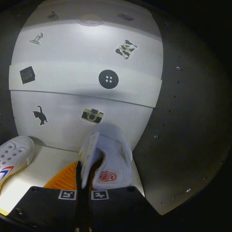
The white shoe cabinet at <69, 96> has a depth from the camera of 19 cm.
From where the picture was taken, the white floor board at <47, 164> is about 17 cm away.
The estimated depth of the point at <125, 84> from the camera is 20 cm.
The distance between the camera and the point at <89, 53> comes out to 16 cm.
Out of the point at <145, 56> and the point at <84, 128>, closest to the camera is the point at <145, 56>.
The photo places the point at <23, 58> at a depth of 13 cm.
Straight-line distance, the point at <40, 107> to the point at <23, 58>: 14 cm.
